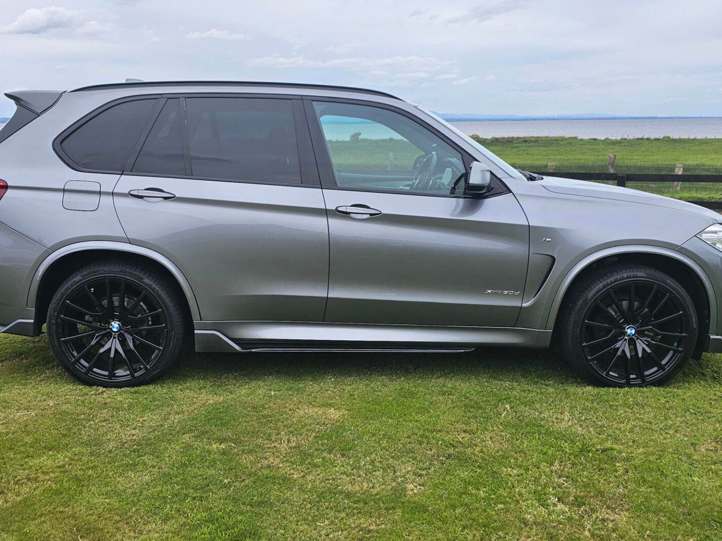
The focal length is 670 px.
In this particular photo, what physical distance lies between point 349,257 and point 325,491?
1527 mm

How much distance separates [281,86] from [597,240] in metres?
2.13

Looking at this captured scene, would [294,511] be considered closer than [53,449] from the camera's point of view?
Yes

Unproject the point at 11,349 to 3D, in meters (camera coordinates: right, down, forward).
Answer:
(-2.52, 0.57, 4.74)

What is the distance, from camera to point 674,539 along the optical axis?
253 centimetres

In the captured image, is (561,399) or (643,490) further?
(561,399)

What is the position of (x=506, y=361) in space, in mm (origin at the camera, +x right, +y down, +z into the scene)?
(996, 629, 4634)

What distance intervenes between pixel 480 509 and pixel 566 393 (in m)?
1.55

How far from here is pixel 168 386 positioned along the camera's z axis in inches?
159

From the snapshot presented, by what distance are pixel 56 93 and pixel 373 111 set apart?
76.7 inches

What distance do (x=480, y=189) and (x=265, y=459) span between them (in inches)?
77.1

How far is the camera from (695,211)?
4234 millimetres

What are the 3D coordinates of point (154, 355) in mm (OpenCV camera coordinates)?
(-1252, 513, 4005)

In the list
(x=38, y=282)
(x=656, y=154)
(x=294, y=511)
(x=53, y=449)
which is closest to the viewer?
(x=294, y=511)

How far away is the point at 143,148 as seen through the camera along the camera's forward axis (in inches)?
157

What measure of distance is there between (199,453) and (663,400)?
8.70 feet

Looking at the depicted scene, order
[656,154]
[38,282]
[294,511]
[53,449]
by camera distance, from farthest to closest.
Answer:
1. [656,154]
2. [38,282]
3. [53,449]
4. [294,511]

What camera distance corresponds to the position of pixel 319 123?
4.10 metres

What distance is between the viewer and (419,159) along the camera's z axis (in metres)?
4.15

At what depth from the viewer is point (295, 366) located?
4.49 meters

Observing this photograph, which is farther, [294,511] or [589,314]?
[589,314]

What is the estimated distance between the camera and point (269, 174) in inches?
157

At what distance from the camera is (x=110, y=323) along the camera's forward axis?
3.97 metres
